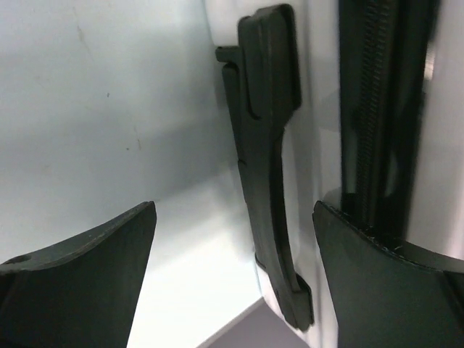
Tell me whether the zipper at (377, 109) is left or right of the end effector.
Right
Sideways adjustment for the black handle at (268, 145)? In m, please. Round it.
Right by 0.02 m
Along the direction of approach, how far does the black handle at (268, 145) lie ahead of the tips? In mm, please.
13 mm
